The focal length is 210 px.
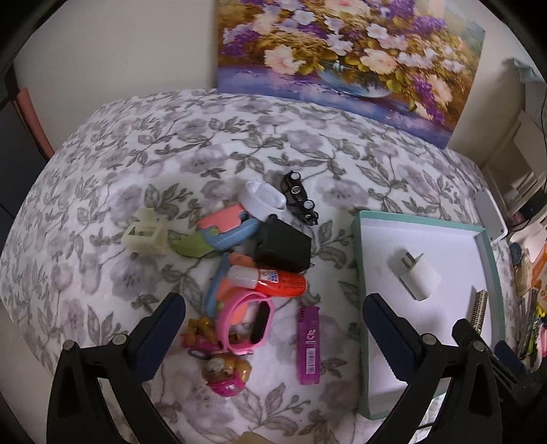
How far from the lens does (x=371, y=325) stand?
94mm

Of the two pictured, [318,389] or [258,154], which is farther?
[258,154]

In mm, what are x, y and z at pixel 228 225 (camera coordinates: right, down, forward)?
(-48, -10, 226)

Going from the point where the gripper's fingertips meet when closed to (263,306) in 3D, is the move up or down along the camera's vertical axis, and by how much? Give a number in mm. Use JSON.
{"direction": "down", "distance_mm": 35}

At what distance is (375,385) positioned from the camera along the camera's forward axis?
16.3 centimetres

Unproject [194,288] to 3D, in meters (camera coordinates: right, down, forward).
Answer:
(-0.084, 0.058, 0.210)

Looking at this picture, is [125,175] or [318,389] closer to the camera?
[318,389]

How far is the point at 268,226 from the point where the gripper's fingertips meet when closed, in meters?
0.082

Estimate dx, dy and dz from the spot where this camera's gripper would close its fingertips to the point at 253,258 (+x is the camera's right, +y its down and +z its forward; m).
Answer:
(-0.018, -0.011, 0.074)

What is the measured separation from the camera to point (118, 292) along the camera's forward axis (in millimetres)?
198

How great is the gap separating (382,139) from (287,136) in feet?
0.644

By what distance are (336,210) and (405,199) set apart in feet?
0.436

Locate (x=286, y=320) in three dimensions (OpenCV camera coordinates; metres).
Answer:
(0.014, 0.087, 0.200)

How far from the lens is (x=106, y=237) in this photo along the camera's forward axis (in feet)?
0.751

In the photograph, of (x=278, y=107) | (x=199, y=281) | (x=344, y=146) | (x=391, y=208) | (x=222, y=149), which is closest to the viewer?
(x=199, y=281)

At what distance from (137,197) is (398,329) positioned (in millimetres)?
331

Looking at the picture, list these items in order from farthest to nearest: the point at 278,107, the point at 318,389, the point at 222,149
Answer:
the point at 278,107 > the point at 222,149 > the point at 318,389

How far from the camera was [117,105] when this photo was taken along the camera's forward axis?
1.414 ft

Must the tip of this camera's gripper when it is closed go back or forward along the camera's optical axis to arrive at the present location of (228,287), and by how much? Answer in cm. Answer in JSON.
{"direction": "forward", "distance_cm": 6.3}

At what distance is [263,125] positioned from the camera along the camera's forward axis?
34.5 centimetres

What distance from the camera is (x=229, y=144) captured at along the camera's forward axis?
0.300 m

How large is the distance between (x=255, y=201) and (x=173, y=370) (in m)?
0.198

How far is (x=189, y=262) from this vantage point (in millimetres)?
224

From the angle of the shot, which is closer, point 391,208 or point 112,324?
point 112,324

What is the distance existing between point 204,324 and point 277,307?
7.5 cm

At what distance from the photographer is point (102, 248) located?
221 mm

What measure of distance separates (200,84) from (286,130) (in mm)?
328
